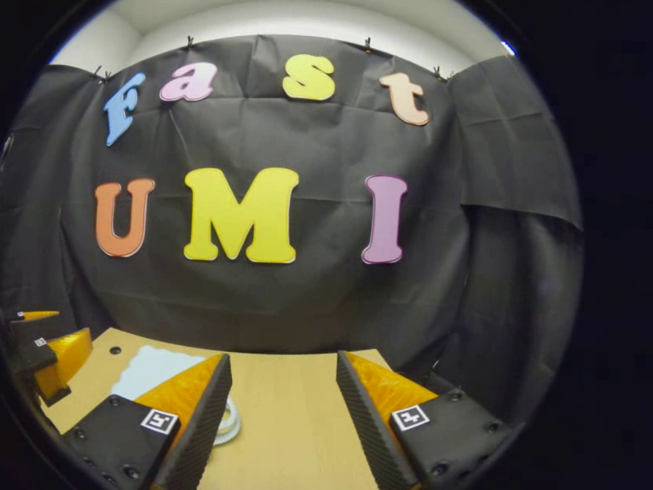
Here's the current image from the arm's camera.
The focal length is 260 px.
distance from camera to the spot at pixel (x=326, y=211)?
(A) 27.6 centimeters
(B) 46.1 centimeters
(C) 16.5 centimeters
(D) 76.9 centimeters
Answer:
(D)
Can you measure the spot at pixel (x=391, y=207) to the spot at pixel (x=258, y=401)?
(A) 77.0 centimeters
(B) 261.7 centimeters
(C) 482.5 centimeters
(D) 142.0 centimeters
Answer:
(A)
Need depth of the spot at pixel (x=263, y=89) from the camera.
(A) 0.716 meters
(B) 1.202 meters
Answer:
(A)
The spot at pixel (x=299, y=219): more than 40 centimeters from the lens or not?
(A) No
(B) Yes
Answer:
(B)
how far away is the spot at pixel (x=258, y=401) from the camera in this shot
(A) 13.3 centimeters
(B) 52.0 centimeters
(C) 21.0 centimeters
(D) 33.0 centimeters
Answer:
(B)
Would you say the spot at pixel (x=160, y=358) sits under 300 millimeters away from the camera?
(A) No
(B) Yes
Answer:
(A)
